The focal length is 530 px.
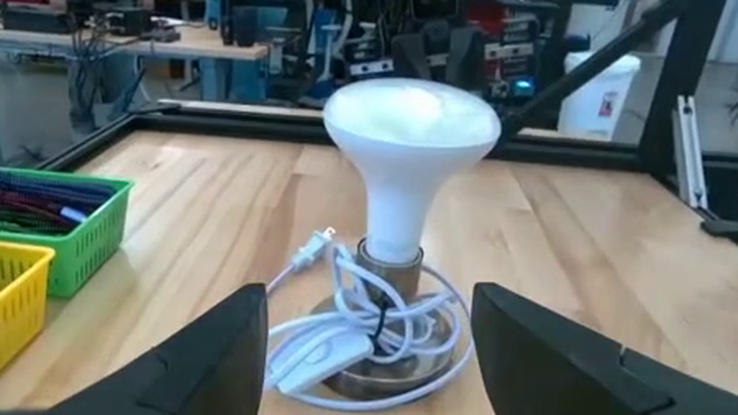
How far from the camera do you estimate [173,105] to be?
2.623 feet

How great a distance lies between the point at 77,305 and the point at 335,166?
37.4 centimetres

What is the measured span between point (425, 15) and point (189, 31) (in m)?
1.842

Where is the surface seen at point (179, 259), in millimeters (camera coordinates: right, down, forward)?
(-161, 44, 437)

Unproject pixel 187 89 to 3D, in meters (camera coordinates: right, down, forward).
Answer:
(-0.761, -0.494, 2.178)

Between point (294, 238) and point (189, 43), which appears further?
point (189, 43)

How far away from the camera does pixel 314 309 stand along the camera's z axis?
0.363m

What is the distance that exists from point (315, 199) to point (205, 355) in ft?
1.670

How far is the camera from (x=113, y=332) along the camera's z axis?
1.132 feet

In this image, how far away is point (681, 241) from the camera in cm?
56.2

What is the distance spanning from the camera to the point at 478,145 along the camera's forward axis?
0.848ft

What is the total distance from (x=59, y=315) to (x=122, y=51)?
69.59 inches

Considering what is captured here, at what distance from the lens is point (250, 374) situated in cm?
8.7

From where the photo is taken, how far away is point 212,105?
846mm

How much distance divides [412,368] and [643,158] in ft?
1.901

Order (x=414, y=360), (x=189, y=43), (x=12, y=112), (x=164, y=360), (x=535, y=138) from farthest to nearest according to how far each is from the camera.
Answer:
(x=12, y=112), (x=189, y=43), (x=535, y=138), (x=414, y=360), (x=164, y=360)

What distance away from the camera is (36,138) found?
9.372 ft

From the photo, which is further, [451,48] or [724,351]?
[451,48]

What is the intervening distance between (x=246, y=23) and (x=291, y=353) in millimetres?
1815

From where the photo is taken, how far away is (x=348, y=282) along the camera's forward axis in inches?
14.73

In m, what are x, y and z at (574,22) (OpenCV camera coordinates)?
(1.384, -1.253, 3.728)

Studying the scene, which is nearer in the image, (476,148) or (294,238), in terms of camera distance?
(476,148)

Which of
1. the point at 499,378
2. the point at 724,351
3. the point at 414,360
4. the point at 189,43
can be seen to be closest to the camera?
the point at 499,378
